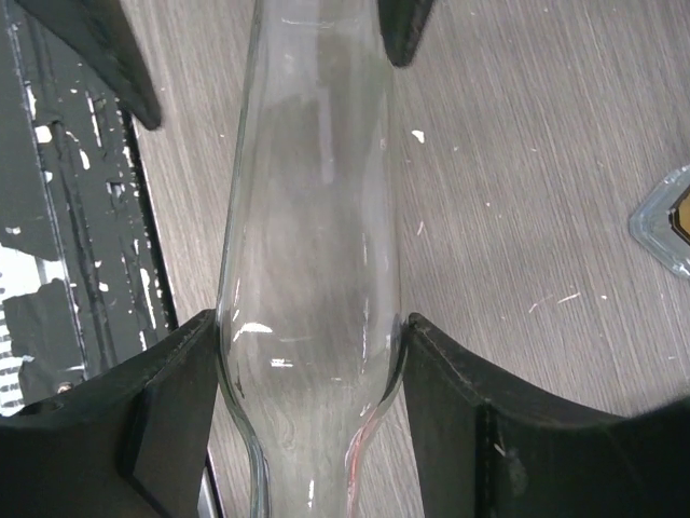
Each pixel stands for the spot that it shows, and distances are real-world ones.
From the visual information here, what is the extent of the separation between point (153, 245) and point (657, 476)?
31.4 cm

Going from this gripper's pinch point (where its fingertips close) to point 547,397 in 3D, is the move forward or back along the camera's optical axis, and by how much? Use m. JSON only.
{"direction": "back", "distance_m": 0.065}

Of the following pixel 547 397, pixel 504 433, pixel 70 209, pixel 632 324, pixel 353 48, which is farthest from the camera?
pixel 632 324

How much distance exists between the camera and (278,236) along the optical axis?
14.6 cm

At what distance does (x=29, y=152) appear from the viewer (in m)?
0.30

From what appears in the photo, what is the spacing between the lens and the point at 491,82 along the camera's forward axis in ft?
1.10

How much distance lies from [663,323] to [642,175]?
0.344 ft

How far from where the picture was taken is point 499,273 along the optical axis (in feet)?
1.08

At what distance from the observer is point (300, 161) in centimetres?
15.6

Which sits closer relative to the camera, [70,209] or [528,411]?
[528,411]

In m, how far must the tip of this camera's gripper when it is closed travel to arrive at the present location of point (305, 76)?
0.09

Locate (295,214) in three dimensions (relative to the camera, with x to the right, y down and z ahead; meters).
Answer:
(-0.016, -0.014, 0.149)

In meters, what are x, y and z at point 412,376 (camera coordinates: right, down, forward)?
(0.018, 0.031, 0.123)

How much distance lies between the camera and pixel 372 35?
17.6 centimetres

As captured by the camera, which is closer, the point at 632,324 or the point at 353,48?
the point at 353,48

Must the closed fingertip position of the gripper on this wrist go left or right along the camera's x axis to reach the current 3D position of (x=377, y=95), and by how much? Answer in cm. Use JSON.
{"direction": "right", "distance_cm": 2.3}

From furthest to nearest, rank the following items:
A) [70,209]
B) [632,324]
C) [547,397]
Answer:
[632,324] → [70,209] → [547,397]

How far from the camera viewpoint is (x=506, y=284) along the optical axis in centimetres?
32.8

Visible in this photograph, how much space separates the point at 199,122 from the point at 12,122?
12.8 cm

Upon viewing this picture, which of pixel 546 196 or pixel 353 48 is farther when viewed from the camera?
pixel 546 196

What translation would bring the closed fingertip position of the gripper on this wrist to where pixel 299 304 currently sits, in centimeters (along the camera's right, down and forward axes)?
(-0.2, -0.6, -0.8)

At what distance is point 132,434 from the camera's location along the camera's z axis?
7.1cm

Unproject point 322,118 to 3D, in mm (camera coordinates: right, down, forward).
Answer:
(-8, -49, 162)

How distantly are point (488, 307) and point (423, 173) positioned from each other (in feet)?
0.34

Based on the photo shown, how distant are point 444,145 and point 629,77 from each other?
0.14 metres

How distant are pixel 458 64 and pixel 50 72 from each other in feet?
0.94

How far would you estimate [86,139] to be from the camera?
310mm
